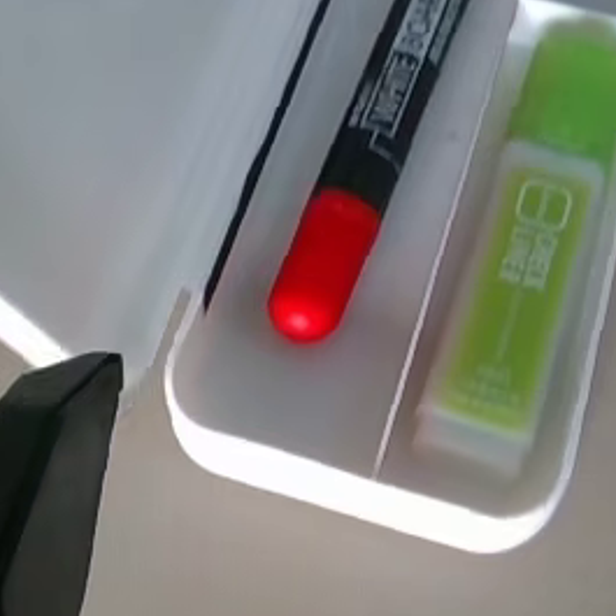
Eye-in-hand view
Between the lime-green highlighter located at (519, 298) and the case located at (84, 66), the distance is 10 centimeters.
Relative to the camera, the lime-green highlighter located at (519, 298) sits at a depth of 20 centimeters.
